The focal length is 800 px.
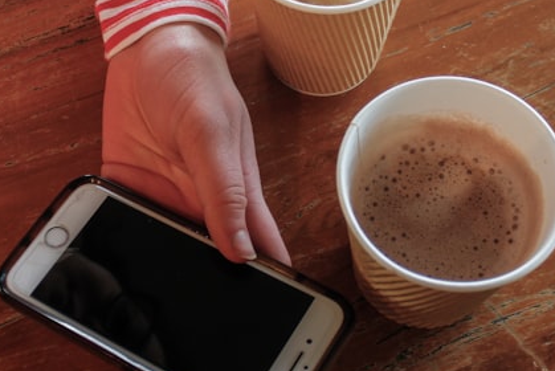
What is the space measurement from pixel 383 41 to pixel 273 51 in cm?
7

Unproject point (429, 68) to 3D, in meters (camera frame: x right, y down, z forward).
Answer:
(0.11, -0.08, 0.59)

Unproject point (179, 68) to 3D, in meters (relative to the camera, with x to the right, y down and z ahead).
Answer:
(-0.07, -0.08, 0.55)

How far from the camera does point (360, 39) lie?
0.52 meters

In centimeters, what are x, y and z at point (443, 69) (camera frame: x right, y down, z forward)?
(12, -8, 59)

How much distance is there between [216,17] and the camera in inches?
22.9

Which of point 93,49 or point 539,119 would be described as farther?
point 93,49

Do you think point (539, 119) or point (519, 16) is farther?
point (519, 16)

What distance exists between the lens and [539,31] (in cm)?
61

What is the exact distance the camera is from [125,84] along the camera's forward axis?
567 millimetres

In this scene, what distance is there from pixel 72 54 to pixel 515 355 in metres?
0.38

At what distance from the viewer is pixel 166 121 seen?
1.80 feet

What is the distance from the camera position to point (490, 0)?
2.02ft

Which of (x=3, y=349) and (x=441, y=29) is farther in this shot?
(x=441, y=29)

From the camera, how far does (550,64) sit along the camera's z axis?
60cm

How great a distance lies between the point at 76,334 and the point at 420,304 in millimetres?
205

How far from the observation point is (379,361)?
1.69ft

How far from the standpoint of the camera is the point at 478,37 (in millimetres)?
604

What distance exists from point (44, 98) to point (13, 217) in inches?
3.8

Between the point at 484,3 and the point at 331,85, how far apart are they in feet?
0.46

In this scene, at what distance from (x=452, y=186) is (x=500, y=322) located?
0.32ft
